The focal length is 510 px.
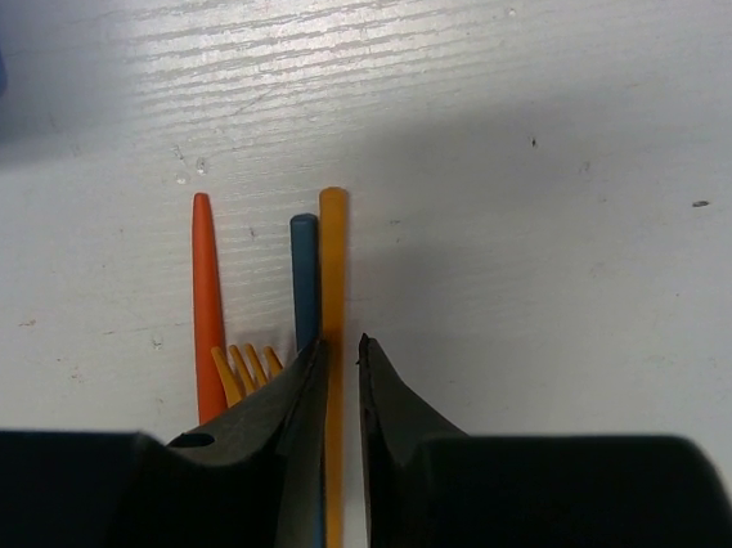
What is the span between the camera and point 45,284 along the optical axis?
150 millimetres

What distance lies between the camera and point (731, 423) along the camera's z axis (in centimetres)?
16.2

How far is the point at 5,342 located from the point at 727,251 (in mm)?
221

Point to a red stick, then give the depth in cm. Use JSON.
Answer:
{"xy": [206, 301], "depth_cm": 14.9}

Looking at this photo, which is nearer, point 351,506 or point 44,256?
point 44,256

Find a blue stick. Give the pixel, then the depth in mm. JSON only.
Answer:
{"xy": [302, 266], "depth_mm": 144}

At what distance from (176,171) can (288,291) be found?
46mm

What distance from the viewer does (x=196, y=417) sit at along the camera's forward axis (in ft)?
0.54

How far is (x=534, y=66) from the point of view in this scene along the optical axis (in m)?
0.13

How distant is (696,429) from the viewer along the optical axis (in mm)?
163

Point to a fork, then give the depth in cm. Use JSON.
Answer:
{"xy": [246, 365], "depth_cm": 15.8}

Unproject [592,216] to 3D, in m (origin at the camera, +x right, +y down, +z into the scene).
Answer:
(0.064, -0.016, 0.143)

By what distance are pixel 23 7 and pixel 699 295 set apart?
0.20 m

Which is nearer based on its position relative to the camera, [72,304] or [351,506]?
[72,304]

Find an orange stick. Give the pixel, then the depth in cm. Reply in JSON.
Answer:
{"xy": [335, 256], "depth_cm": 14.4}

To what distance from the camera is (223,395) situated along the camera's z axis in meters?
0.16

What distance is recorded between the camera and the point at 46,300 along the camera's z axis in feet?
0.50

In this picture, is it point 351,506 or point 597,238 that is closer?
point 597,238

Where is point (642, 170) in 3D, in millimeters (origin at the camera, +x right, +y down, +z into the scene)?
(76, -28, 139)

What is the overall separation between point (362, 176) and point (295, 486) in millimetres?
85

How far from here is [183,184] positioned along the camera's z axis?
5.56 inches
